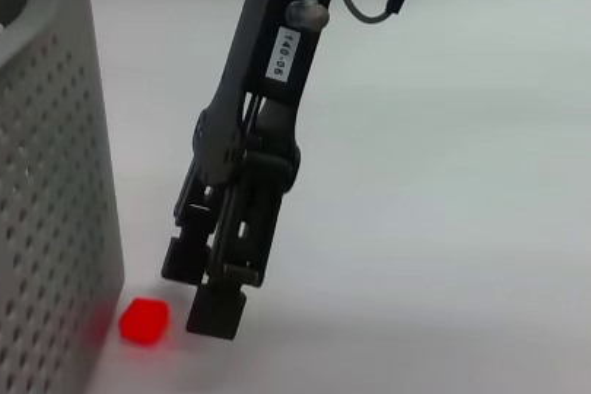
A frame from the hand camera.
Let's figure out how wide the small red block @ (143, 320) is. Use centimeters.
About 2.1 centimeters.
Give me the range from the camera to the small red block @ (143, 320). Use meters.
About 0.378 meters.
